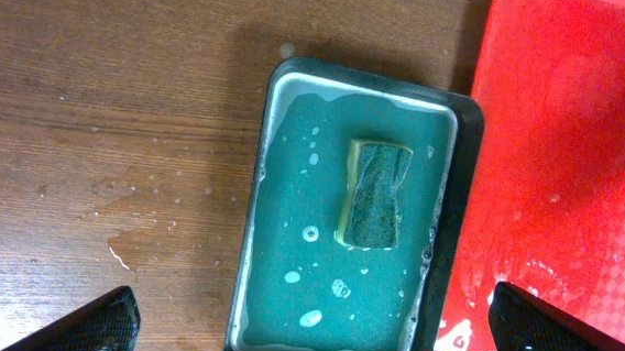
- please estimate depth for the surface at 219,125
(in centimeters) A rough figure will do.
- About 31 cm from the camera.
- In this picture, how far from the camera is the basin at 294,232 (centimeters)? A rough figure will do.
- Approximately 32 cm.
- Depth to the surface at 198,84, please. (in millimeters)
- 304 mm.
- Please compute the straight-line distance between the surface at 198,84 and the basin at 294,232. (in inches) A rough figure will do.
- ~6 in
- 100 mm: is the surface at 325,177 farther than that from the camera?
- yes
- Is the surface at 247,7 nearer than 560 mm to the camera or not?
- yes
